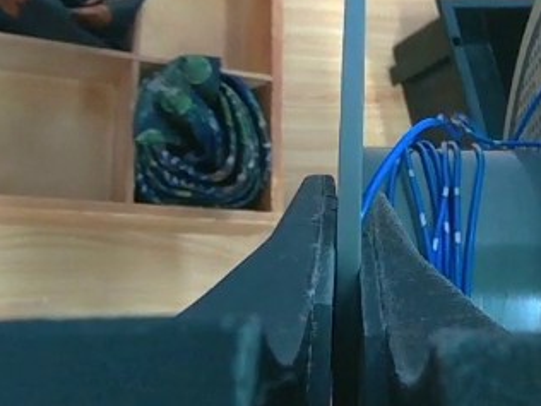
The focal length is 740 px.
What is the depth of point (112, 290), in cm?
41.6
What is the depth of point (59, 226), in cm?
41.0
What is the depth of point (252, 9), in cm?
49.6
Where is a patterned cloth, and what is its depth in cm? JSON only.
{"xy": [201, 125], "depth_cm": 40.2}
